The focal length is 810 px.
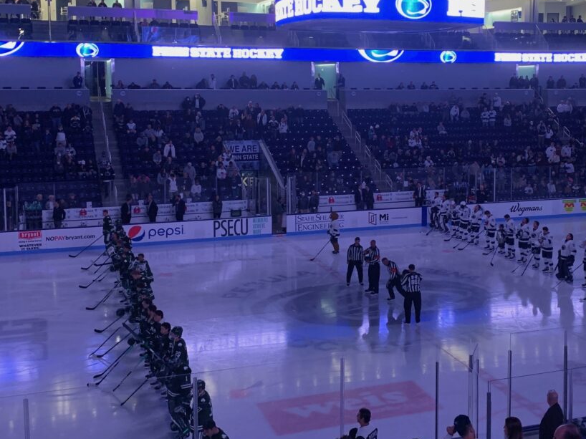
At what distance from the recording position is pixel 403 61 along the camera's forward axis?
113 feet

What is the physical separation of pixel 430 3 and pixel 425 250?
35.3 feet

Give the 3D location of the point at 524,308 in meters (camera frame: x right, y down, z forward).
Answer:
(4.85, 1.88, 16.64)

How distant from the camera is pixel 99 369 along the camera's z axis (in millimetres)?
13695

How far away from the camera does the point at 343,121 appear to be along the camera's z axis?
3492 centimetres

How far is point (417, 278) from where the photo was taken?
1544 cm

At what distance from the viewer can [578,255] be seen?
22422mm

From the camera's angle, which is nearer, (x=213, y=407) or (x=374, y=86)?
(x=213, y=407)

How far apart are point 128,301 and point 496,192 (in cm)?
1771

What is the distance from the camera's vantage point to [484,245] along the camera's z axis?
78.0 feet

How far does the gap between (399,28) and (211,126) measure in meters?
17.5

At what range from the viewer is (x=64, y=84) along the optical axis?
111ft

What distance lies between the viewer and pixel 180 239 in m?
26.6

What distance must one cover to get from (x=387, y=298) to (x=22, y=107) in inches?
796

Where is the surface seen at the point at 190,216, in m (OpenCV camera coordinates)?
(-3.27, -0.12, 26.88)

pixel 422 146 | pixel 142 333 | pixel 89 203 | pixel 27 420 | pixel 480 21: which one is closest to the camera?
pixel 27 420

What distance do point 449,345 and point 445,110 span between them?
75.3 feet

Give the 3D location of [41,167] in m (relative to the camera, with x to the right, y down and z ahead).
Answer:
(-8.23, -1.74, 27.74)

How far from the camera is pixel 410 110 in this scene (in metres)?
35.2

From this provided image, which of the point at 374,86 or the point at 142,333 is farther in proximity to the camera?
the point at 374,86

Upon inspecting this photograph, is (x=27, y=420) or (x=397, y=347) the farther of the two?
(x=397, y=347)

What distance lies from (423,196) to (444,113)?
24.1ft

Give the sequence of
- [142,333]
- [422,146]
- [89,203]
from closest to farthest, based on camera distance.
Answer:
1. [142,333]
2. [89,203]
3. [422,146]
